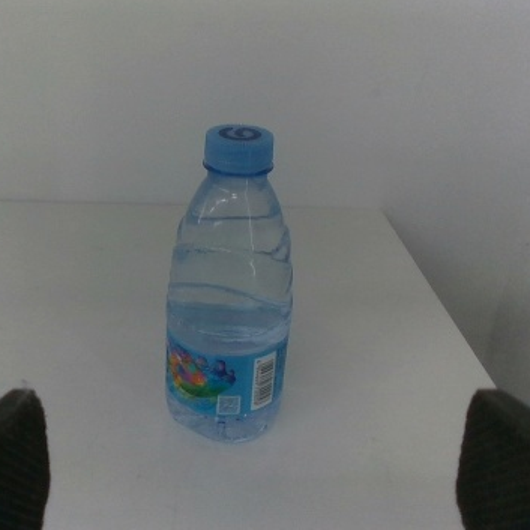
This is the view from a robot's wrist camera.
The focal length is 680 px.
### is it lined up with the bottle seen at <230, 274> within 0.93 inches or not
No

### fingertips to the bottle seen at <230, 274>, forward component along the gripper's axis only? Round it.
20 centimeters

